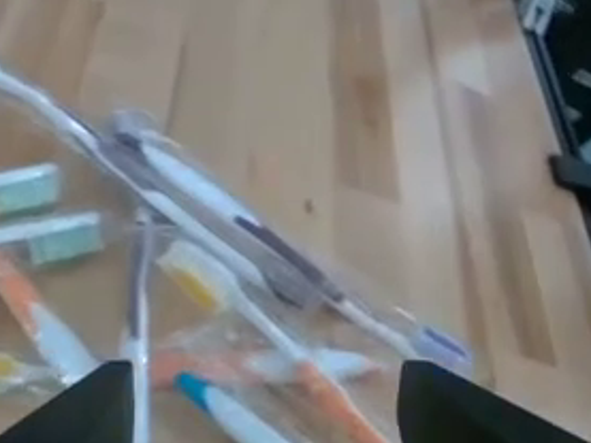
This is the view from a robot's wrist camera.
Prompt: Point (9, 356) or point (37, 128), farther from camera?
Response: point (37, 128)

Prompt: Which is closer to the camera if you compare point (353, 182) and point (310, 280)?
Response: point (310, 280)

Prompt: Depth reading at point (474, 414) (inches)? A rough figure will do.
Response: 3

Prompt: What is the Euclidean distance between point (572, 292) and point (353, 182) (inches)? A rough figure will do.
Response: 6

Prompt: Which one's nearer, point (572, 292) or point (178, 386)?
Response: point (178, 386)

